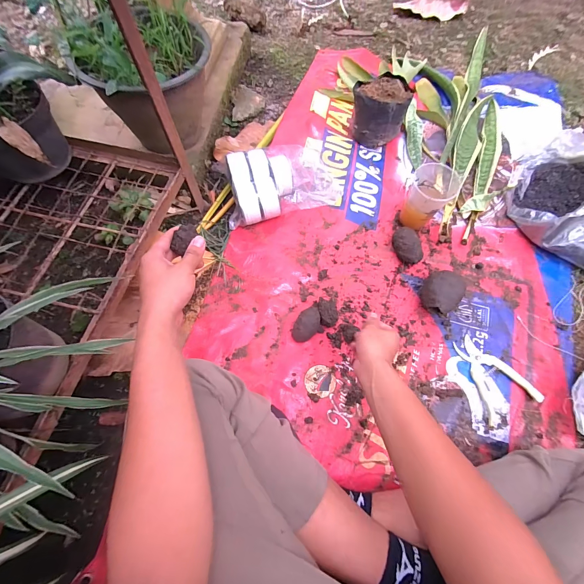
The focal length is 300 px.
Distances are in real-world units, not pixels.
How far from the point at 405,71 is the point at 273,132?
18.79 inches

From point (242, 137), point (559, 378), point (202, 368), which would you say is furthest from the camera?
point (242, 137)

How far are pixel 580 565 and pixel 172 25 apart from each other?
3.364 feet

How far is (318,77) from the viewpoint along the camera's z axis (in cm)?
97.0

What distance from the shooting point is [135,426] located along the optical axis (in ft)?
0.980

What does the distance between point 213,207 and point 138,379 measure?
0.509m

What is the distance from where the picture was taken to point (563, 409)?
0.535 meters

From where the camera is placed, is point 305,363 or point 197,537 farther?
point 305,363

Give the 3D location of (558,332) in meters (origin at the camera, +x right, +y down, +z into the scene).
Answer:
(0.529, 0.080, 0.596)

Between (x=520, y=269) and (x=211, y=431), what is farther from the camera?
(x=520, y=269)

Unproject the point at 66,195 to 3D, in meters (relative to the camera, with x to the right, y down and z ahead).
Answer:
(-0.538, -0.229, 0.714)

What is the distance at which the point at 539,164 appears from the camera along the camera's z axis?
71.1cm

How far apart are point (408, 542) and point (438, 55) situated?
1.393 metres

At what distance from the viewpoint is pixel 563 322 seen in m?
0.602

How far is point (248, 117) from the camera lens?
0.858m

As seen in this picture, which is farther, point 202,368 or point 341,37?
point 341,37

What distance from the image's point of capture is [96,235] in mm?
712

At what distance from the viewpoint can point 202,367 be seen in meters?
0.421

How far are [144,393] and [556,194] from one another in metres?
0.890

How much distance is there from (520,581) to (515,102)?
1108mm

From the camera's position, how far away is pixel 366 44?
1.088m

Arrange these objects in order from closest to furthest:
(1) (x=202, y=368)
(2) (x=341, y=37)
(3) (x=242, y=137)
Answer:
(1) (x=202, y=368), (3) (x=242, y=137), (2) (x=341, y=37)

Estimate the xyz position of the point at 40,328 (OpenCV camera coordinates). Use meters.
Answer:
(-0.361, 0.052, 0.430)
